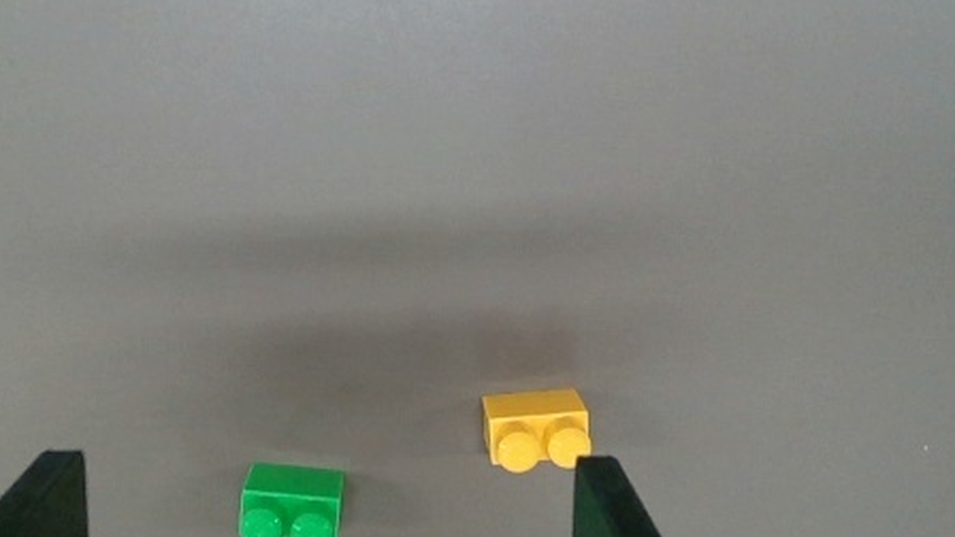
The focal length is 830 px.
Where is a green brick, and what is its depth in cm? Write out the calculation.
Location: (293, 506)
Edges: (239, 504), (341, 512)
Size in pixels = sqrt((341 - 239)**2 + (512 - 504)**2) = 102 px
True size ~ 6.4 cm
Distance = focal length * true size / size in pixels = 830 * 6.4 / 102 = 52.1 cm
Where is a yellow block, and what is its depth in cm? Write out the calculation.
Location: (536, 429)
Edges: (484, 436), (588, 425)
Size in pixels = sqrt((588 - 484)**2 + (436 - 425)**2) = 105 px
True size ~ 6.5 cm
Distance = focal length * true size / size in pixels = 830 * 6.5 / 105 = 51.4 cm
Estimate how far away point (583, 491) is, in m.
0.15
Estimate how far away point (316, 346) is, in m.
0.55
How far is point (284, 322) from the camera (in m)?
0.54
